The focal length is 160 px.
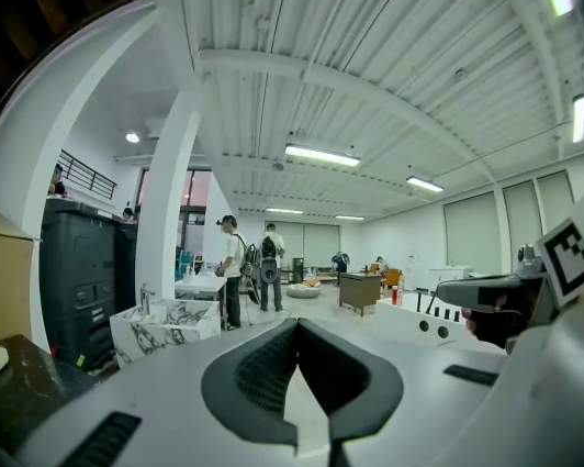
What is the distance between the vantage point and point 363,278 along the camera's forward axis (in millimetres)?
2963

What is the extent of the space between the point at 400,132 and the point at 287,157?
6.707ft

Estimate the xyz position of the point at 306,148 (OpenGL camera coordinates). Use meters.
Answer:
(0.209, 1.218, -2.233)

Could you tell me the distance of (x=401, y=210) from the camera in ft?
17.561

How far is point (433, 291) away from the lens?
3615mm

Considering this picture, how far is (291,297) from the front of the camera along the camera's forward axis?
4477mm

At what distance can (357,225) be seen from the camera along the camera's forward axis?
652.7cm

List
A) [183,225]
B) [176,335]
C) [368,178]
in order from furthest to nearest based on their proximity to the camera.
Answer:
1. [183,225]
2. [368,178]
3. [176,335]

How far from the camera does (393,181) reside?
374.5 cm

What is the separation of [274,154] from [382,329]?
3.254m

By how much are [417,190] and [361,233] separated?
2.833 metres

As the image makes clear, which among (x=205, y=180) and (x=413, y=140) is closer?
(x=413, y=140)

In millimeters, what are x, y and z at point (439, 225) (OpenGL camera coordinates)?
(4467, 247, -4024)

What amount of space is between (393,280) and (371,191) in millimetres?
3110

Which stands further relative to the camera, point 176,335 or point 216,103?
point 216,103

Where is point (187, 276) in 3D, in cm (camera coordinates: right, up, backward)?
(-118.6, -48.1, -167.6)

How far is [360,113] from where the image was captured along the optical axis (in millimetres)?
1864

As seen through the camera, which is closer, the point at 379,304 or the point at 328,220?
the point at 379,304

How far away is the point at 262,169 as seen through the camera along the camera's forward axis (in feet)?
10.161

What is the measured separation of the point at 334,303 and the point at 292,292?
1.252 meters

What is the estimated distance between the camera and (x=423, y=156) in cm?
254.9

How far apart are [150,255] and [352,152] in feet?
10.601

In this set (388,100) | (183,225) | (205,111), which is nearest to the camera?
(388,100)
